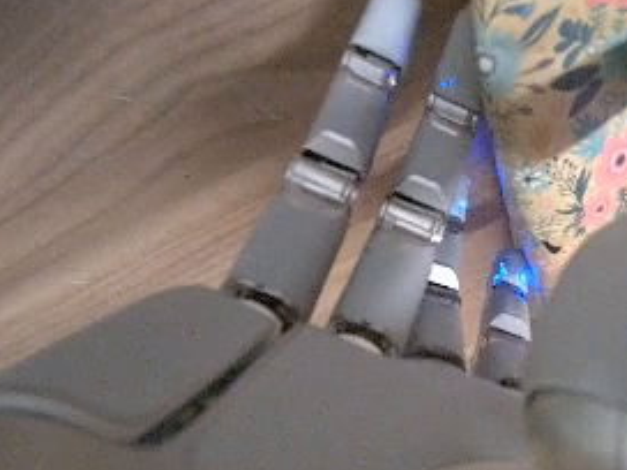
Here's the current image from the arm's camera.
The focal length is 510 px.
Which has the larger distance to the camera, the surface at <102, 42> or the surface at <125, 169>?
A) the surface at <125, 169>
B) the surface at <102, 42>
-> A
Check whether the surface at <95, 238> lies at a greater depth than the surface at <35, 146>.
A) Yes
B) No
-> A
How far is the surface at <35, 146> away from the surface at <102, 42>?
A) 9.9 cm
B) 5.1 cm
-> B
